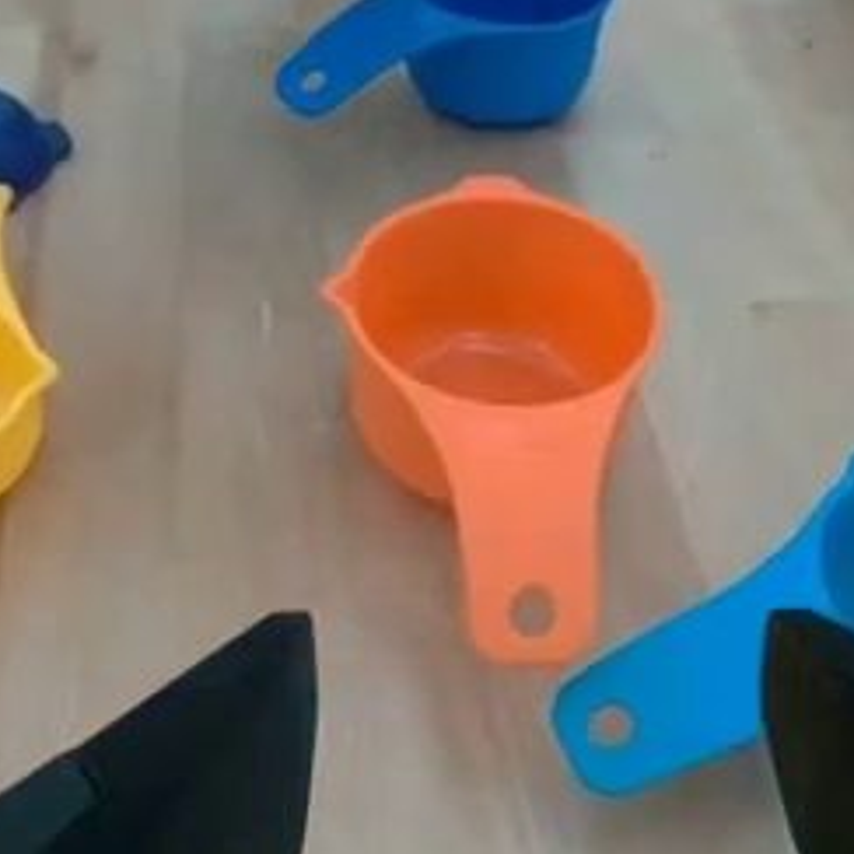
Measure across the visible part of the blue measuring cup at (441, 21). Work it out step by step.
True span ≈ 9.4 cm
Endpoints: (338, 14), (600, 34)
Span in the image = sqrt((600 - 338)^2 + (34 - 14)^2) = 263 px
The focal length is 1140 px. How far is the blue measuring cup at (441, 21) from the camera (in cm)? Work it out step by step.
Distance = focal length * true span / span in the image = 1140 * 9.4 / 263 = 40.7 cm
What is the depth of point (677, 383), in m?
0.35
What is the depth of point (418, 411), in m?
0.26
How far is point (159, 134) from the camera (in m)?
0.41
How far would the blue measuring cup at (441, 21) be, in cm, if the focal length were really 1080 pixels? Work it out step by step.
Distance = focal length * true span / span in the image = 1080 * 9.4 / 263 = 38.6 cm
